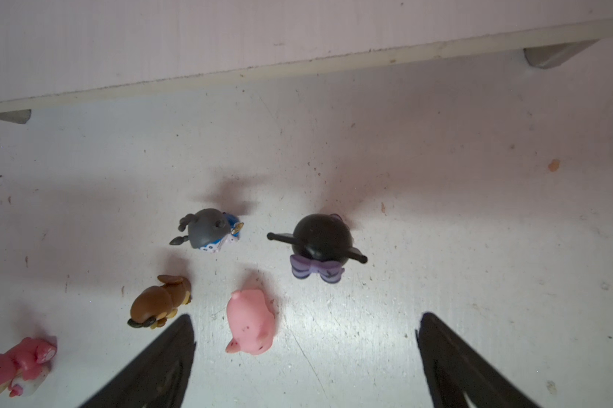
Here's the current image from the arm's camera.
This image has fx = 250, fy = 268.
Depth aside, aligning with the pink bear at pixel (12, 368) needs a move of 10.5 inches to the left and 6.0 inches down.
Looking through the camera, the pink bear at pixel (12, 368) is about 8.9 inches away.
